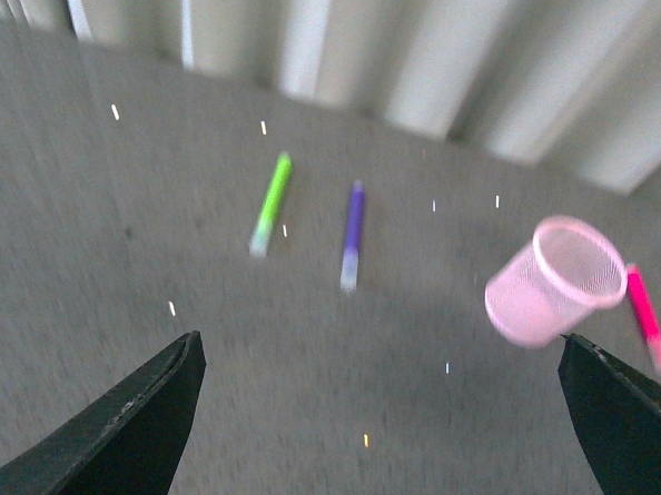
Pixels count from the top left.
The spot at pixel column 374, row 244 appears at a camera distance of 47.1 centimetres.
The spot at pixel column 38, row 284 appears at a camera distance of 35.5 centimetres.
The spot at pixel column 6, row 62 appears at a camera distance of 50.9 centimetres.
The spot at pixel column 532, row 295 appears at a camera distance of 38.5 centimetres.
